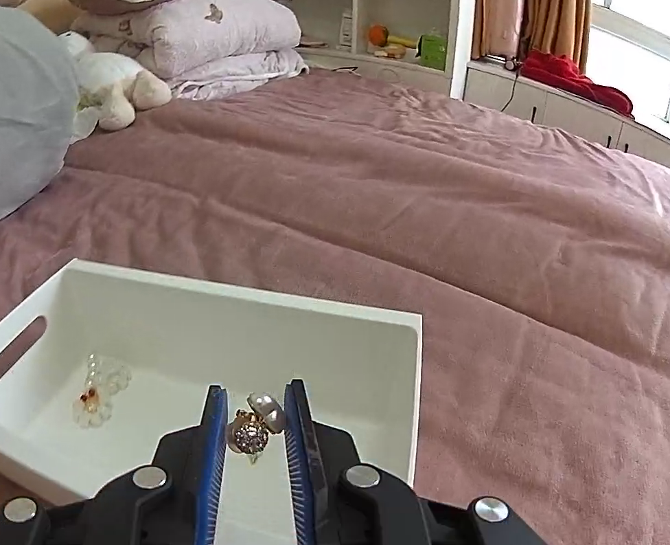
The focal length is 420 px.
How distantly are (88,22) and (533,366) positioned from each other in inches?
54.15

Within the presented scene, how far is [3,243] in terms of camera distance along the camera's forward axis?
474 mm

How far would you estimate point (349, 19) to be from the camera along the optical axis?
142.5cm

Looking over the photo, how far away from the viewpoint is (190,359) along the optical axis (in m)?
0.32

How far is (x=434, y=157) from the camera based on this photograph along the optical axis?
678mm

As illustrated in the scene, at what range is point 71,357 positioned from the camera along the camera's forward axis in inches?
12.73

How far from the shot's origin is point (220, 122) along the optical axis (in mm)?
768

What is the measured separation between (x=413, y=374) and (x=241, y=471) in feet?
0.47

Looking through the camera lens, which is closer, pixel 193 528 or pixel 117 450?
pixel 193 528

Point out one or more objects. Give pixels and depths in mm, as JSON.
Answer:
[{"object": "box", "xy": [412, 381], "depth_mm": 235}, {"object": "plush toy", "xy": [114, 86], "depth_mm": 814}]

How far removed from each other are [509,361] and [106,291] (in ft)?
1.20

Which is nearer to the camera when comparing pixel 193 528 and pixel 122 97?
pixel 193 528

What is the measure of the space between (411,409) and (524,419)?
168mm

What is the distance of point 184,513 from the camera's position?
0.07 m

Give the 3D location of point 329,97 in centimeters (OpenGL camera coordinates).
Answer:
(-0.2, 49.8, -114.1)

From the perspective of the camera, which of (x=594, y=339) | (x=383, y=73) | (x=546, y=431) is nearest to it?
(x=546, y=431)

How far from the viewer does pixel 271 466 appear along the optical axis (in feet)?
0.92

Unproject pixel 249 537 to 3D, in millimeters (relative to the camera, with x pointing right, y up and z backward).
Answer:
(-30, -107, -144)
